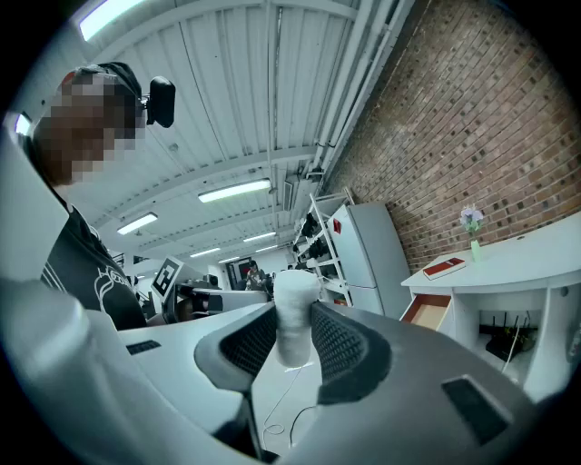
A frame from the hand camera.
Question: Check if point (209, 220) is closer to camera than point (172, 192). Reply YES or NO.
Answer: NO.

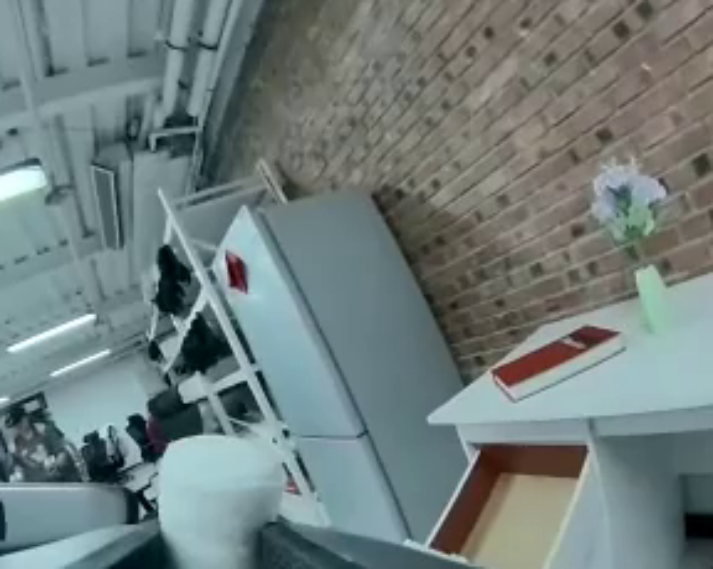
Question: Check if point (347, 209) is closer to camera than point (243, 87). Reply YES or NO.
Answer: YES.

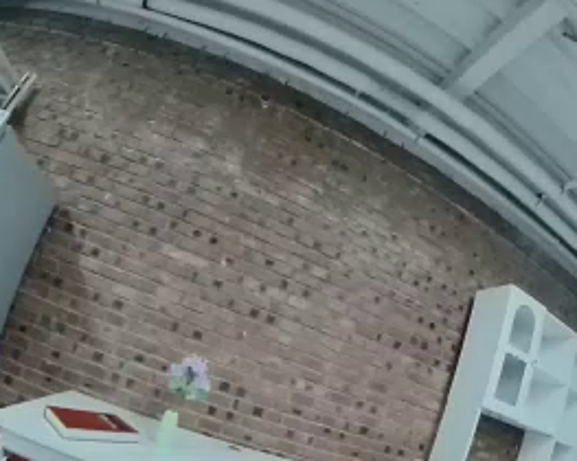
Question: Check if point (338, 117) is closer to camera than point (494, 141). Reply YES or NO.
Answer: NO.

